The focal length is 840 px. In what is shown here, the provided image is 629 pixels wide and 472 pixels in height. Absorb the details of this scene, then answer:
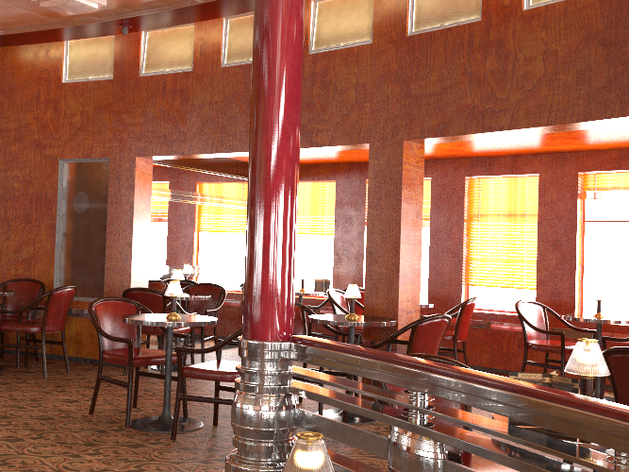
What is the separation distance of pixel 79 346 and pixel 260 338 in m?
5.53

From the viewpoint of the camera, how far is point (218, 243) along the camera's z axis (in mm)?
9654

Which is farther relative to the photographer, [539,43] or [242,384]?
[539,43]

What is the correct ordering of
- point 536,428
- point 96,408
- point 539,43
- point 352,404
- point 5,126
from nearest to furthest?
point 536,428
point 352,404
point 539,43
point 96,408
point 5,126

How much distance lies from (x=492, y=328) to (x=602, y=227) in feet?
4.99

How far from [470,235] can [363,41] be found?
3221mm

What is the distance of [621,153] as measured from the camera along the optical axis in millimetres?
7990

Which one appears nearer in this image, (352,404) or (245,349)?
(352,404)

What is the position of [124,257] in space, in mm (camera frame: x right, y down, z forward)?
(-1862, 208, 8083)

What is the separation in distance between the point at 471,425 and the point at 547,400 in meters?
0.31

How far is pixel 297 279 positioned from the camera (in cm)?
1040

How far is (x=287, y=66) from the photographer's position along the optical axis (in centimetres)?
328

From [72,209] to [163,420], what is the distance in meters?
3.58

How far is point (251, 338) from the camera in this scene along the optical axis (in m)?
3.27

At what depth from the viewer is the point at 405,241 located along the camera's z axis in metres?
6.35

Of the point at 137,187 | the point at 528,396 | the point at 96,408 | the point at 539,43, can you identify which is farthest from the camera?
the point at 137,187

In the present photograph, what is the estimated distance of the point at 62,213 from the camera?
849 centimetres

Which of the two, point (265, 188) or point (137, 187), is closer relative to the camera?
point (265, 188)

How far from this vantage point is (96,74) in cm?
836

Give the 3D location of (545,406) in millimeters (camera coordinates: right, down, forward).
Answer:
(582, 430, 2159)

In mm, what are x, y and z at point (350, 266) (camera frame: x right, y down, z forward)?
(419, 361, 9923)

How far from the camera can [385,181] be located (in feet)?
21.1

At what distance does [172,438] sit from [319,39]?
353 centimetres
